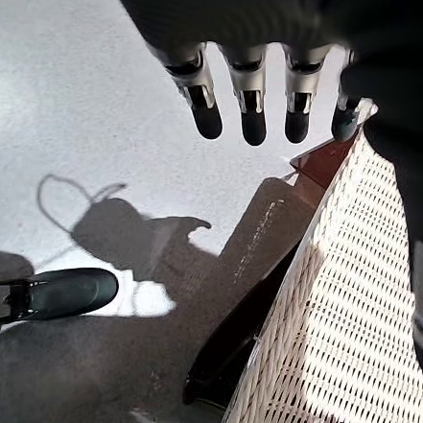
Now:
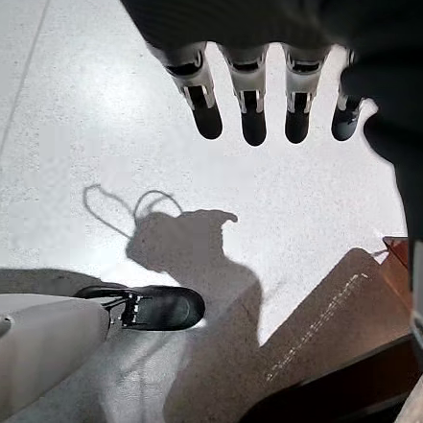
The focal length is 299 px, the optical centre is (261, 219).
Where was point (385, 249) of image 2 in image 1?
[294, 171]
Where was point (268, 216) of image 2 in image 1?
[165, 165]
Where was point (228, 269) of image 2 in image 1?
[137, 229]
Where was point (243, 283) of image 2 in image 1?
[157, 239]
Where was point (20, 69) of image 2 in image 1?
out of view
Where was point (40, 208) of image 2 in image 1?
out of view
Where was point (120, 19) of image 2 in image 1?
out of view
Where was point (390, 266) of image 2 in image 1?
[303, 185]
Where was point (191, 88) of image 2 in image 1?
on the gripper
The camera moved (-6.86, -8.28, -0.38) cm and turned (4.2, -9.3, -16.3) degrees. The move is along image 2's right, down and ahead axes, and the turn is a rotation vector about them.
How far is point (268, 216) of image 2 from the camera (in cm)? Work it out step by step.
In image 1: (165, 165)
Lens distortion: small
Without the rotation = (165, 165) rotated by (-4.2, 9.3, 16.3) degrees = (231, 172)
Disparity in y = 172 − 216 = -44 px
Pixels from centre = 172 − 219 = -47 px
Depth = (focal length × move down − pixels from centre × move ahead) ÷ disparity = (299 × (-8.28) − (-47) × (-0.38)) ÷ (-44) = (-2475.72 − 17.86) ÷ (-44) = -2493.58 ÷ (-44) = 56.7 cm
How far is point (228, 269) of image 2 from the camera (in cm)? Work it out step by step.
In image 1: (137, 229)
Lens distortion: small
Without the rotation = (137, 229) rotated by (-4.2, 9.3, 16.3) degrees = (189, 223)
Disparity in y = 223 − 269 = -46 px
Pixels from centre = 223 − 219 = 4 px
Depth = (focal length × move down − pixels from centre × move ahead) ÷ disparity = (299 × (-8.28) − 4 × (-0.38)) ÷ (-46) = (-2475.72 − (-1.52)) ÷ (-46) = -2474.2 ÷ (-46) = 53.8 cm
